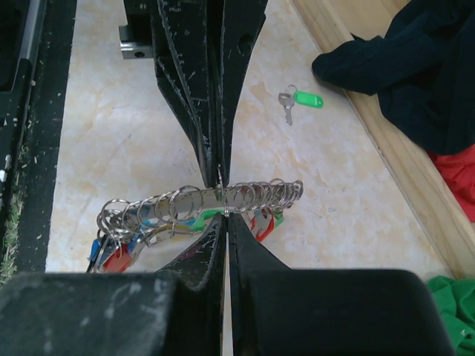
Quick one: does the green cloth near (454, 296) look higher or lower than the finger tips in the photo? lower
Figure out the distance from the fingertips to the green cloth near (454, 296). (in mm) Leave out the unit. 319
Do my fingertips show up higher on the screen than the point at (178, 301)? yep
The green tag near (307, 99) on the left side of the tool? nope
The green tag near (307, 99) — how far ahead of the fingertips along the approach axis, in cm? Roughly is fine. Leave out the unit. 28
